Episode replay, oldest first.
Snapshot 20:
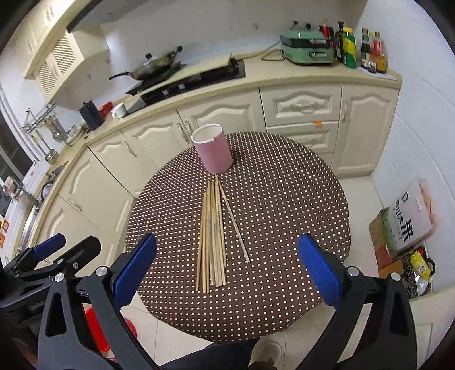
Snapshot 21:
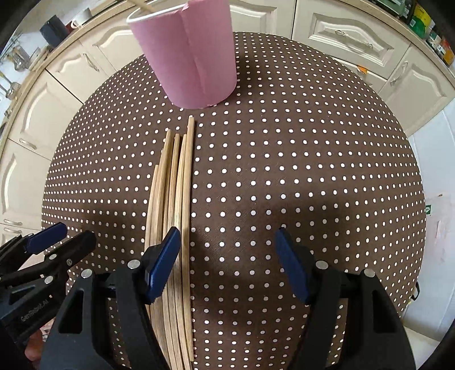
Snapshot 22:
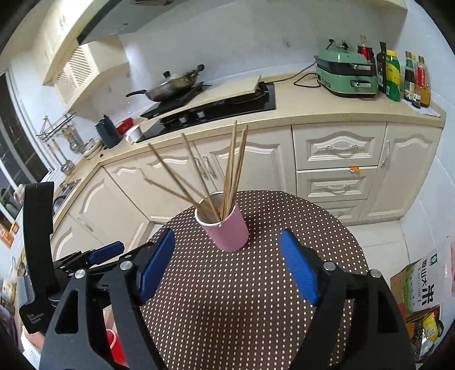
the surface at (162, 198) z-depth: 109.3 centimeters
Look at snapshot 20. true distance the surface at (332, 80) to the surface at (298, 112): 23.8 centimeters
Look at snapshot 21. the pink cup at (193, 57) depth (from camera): 10.1 centimeters
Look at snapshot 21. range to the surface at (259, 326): 10.6 centimeters
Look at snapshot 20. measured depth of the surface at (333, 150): 88.2 centimeters
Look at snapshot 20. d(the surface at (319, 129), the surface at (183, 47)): 104.4 centimeters
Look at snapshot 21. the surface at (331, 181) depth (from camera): 12.8 centimeters
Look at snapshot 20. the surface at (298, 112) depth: 73.4 centimeters
